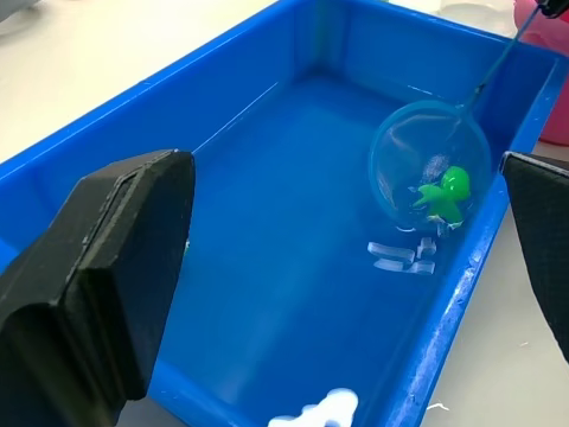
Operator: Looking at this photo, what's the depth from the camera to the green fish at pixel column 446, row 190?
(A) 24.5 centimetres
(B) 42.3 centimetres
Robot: A
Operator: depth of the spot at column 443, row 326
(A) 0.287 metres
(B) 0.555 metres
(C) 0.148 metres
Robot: C
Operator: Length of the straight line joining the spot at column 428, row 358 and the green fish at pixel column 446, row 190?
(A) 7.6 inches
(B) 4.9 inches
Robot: B
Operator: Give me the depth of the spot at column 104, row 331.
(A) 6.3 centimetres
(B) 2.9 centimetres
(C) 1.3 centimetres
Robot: A
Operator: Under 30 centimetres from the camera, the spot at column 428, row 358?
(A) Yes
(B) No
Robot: A
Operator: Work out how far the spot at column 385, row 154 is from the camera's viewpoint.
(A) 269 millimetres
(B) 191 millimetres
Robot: A
